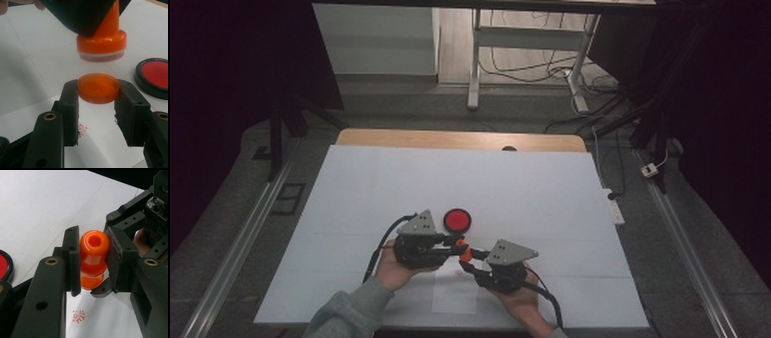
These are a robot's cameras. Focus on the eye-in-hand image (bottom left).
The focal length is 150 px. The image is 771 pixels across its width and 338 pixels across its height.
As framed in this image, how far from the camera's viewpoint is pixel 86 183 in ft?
1.302

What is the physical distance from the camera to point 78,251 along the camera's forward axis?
79 mm

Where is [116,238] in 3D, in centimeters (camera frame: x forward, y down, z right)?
(9.1, -0.9, 1.9)

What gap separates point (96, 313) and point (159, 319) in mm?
144

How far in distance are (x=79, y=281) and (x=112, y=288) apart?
0.194ft

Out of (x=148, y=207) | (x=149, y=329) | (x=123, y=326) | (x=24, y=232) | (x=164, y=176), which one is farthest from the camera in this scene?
(x=24, y=232)

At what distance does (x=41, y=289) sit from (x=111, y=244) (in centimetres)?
5.5

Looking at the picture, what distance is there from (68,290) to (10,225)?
0.219 m

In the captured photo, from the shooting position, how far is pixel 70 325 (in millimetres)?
173

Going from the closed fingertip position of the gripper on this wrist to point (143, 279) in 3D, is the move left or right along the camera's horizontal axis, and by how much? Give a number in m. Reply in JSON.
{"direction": "right", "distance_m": 0.023}

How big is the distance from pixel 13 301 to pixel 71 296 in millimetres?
140

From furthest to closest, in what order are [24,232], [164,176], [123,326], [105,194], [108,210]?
[105,194] → [108,210] → [24,232] → [123,326] → [164,176]

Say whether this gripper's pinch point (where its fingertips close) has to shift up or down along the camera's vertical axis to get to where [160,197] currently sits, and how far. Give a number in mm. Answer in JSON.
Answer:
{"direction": "up", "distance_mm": 47}

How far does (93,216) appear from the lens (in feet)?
1.026

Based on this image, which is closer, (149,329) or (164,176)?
(149,329)

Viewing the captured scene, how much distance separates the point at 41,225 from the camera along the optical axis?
0.268 m

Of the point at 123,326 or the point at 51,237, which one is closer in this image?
the point at 123,326

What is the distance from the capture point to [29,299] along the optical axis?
0.052 meters

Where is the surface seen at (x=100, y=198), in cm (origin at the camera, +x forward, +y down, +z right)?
(36.3, -13.3, 3.9)

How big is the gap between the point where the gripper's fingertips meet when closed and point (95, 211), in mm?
234

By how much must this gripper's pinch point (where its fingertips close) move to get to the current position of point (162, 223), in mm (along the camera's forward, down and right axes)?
(37, -25, 71)

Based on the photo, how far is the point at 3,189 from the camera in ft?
1.029

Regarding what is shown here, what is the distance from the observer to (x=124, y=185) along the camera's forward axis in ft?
1.412

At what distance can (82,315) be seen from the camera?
0.600ft

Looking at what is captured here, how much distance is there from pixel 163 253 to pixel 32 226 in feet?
0.688

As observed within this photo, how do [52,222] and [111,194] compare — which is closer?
[52,222]

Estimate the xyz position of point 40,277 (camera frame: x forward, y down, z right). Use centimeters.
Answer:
(6.4, 1.0, -1.8)
